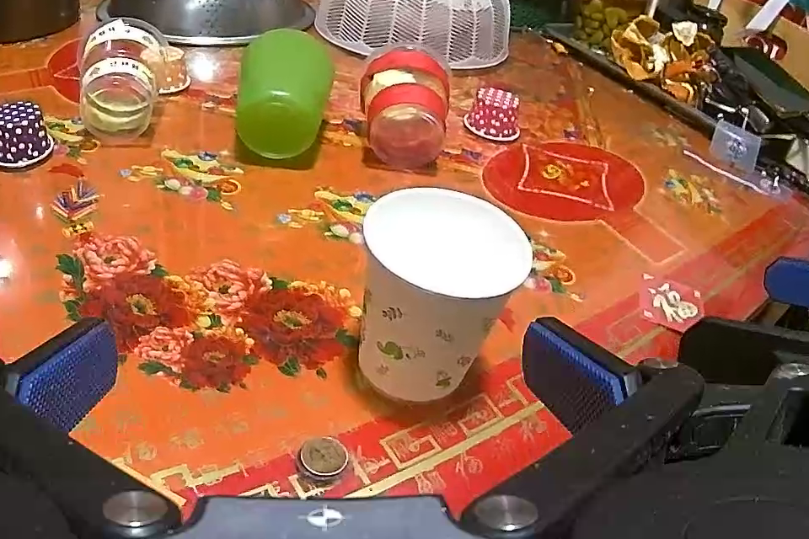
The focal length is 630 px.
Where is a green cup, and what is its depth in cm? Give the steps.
Location: (282, 104)
Edge pixels: (237, 90), (328, 100)
Apparent size = √((328 − 237)² + (100 − 90)²) = 92 px
True size ≈ 6.1 cm
Distance = focal length × true size / apparent size = 630 × 6.1 / 92 = 41.8 cm
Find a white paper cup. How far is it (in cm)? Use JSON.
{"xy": [436, 298], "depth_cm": 22.0}
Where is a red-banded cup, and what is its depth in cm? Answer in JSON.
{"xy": [406, 109], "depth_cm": 41.4}
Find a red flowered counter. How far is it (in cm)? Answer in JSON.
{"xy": [613, 231], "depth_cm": 40.7}
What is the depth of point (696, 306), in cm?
34.4
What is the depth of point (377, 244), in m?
0.237
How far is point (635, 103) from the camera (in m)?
0.624
